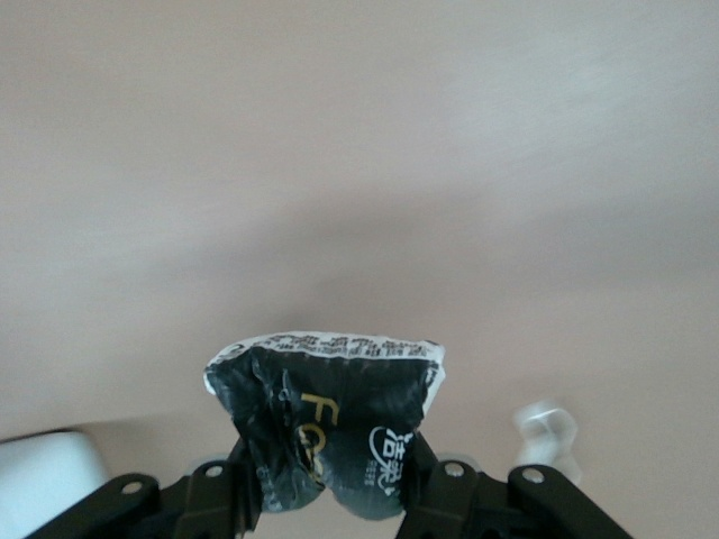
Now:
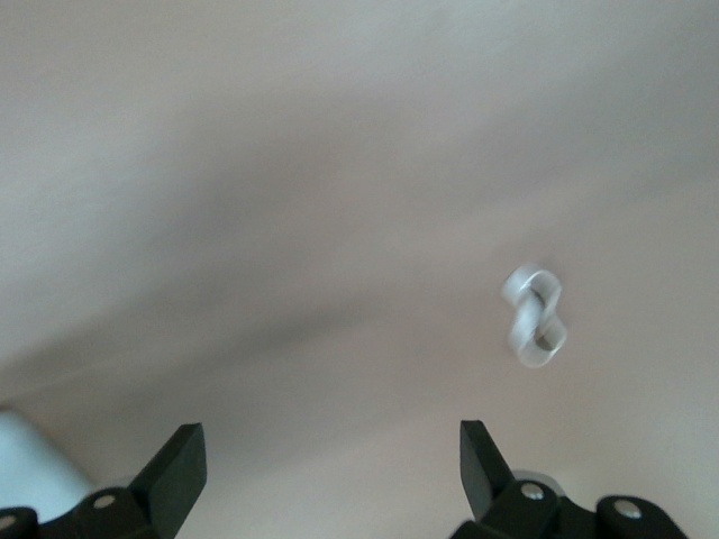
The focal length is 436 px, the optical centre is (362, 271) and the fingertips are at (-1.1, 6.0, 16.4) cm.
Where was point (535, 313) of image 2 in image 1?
[551, 447]
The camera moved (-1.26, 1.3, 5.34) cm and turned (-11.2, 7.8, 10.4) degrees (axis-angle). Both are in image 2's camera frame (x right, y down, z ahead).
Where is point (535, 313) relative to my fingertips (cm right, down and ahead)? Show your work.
Same point in image 1: (551, 447)
Lens distortion: small
With the camera's turn undone = (551, 447) rotated by (11.2, -7.8, -10.4) degrees = (495, 321)
Parallax in x = 495 - 535 = -40 px
Pixels from centre = 495 - 362 = 133 px
Depth = (focal length × move right - pixels from centre × move ahead) / parallax = (436 × (-1.26) - 133 × 5.34) / (-40) = (-549.36 - 710.22) / (-40) = -1259.58 / (-40) = 31.5 cm
Right of the camera = (x - centre x) × depth / focal length = (535 - 362) × 31.5 / 436 = 12.5 cm
Down from the camera = (y - centre y) × depth / focal length = (313 - 271) × 31.5 / 436 = 3.0 cm
From the fingertips = (right, down, depth) - fingertips = (12.5, 3.0, 31.5) - (-1.1, 6.0, 16.4) = (13.6, -3.0, 15.1) cm
Would closing now pinch that exact spot? no
